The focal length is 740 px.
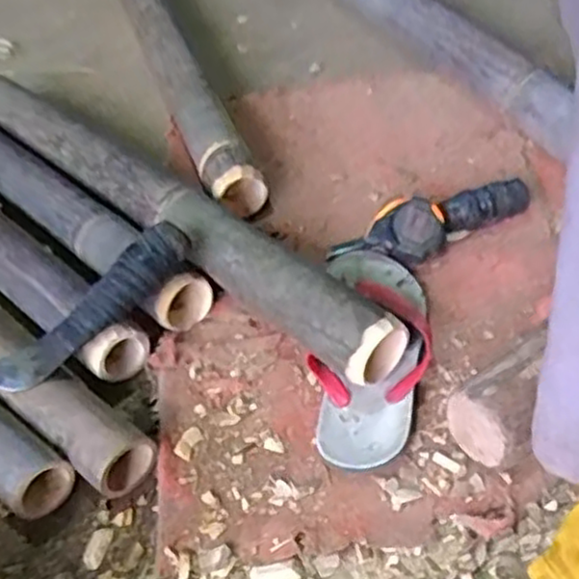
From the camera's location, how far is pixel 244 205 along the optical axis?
0.765m

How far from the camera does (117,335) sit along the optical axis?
638 mm

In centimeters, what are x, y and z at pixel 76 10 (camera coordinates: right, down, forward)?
(-27.7, -35.6, 104.6)

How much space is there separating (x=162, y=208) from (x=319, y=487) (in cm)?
30.2

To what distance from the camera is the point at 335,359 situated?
58.7cm

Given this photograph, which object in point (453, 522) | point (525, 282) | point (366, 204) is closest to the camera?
point (453, 522)

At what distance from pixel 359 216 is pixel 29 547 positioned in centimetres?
42.9

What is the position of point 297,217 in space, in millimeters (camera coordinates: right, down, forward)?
(8, -68, 758)

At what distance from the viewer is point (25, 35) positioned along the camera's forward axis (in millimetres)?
1074

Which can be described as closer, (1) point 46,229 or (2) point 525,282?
(2) point 525,282

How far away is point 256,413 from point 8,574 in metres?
0.234

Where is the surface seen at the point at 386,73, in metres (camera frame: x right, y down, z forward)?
(0.111, -0.238, 0.884)

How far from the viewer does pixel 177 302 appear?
0.671 m

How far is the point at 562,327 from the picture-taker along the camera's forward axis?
24.9 cm

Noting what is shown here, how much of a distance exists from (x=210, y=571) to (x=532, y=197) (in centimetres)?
46.3

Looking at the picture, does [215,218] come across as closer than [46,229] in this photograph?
Yes

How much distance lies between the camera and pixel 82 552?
56.1 cm

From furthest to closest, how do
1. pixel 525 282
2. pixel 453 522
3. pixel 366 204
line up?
pixel 366 204 → pixel 525 282 → pixel 453 522

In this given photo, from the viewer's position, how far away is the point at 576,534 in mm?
429

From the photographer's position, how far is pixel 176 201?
2.315 ft

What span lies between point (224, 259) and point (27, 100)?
0.385m

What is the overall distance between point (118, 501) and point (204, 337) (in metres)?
0.167

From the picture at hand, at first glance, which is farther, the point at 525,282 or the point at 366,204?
the point at 366,204
